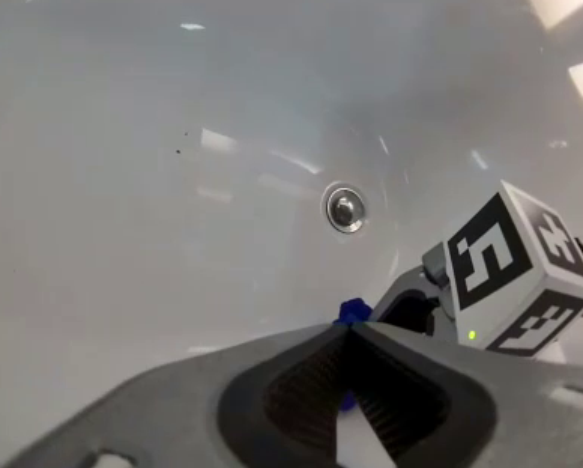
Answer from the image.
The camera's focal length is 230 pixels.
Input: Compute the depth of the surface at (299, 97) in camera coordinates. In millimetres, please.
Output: 315 mm
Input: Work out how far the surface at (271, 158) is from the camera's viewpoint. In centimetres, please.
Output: 30.1 cm
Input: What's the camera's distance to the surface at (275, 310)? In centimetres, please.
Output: 28.4 cm
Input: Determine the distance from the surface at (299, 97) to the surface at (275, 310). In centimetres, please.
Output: 30.6 cm
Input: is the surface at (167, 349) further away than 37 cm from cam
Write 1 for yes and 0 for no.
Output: 0
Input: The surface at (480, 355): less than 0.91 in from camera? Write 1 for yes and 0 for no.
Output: 0
